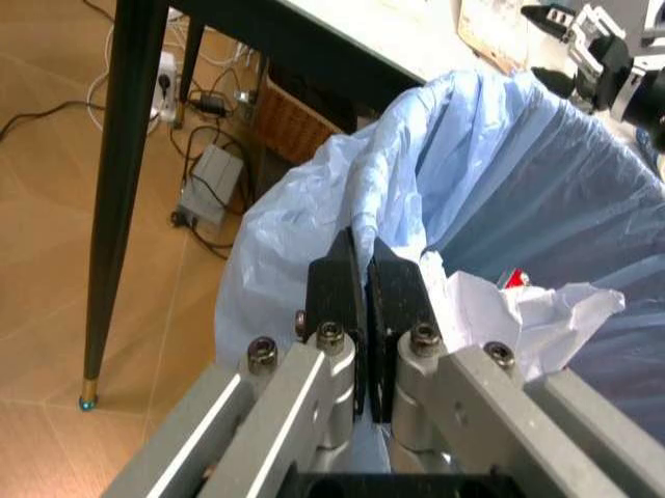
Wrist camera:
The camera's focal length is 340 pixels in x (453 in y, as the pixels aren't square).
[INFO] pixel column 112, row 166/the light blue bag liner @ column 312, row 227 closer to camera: the light blue bag liner @ column 312, row 227
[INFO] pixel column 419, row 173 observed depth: 202 mm
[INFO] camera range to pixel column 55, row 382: 721 mm
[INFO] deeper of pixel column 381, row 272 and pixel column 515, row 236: pixel column 515, row 236
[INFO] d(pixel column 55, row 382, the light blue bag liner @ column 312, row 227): 839 mm
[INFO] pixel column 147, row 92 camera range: 379 mm
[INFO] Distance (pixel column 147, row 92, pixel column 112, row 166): 91 mm
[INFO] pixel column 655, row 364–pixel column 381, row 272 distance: 208 mm
